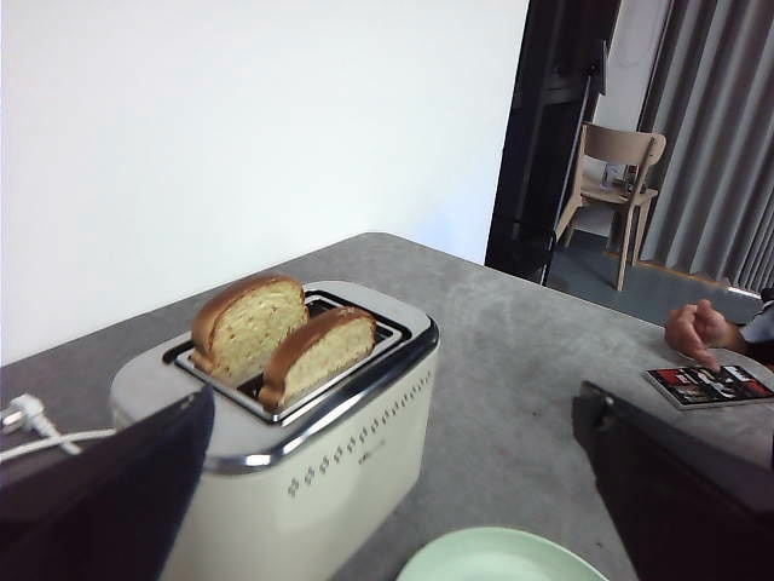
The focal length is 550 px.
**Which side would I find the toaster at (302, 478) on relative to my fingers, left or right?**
left

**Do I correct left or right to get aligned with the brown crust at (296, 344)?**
left

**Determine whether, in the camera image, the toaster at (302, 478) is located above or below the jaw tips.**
below

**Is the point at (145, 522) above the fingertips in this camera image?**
no

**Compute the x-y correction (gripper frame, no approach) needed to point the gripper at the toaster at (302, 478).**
left 0.060 m, then down 0.167 m

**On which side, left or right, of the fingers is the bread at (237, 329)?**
left

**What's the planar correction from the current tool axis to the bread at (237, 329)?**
left 0.119 m, then down 0.101 m

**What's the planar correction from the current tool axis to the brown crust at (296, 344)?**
left 0.065 m, then down 0.088 m

